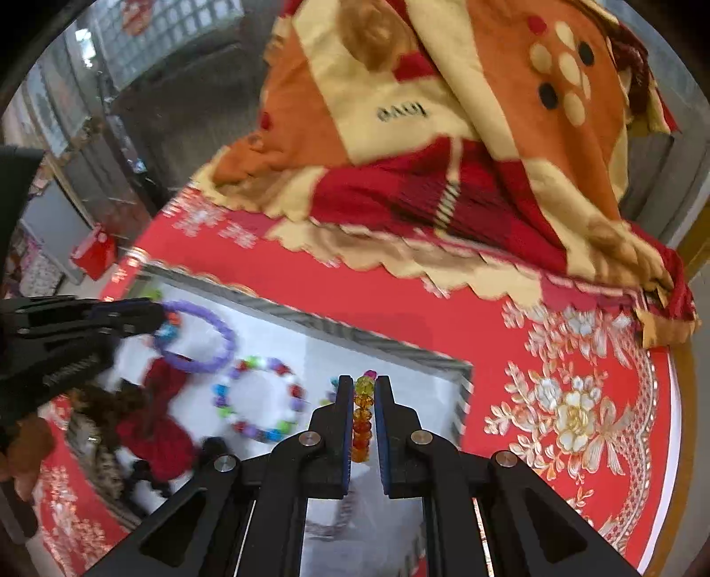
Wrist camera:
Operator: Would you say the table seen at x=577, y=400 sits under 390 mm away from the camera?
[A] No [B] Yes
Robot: B
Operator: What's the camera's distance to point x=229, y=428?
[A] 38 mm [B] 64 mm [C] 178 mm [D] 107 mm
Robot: C
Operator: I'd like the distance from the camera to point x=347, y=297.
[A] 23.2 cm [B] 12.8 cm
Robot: A
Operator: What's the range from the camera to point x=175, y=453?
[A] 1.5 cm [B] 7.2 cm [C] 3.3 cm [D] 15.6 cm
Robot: D
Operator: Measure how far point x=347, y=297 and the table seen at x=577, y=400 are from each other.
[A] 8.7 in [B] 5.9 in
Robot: A
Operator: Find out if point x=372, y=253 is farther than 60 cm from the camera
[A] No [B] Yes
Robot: A
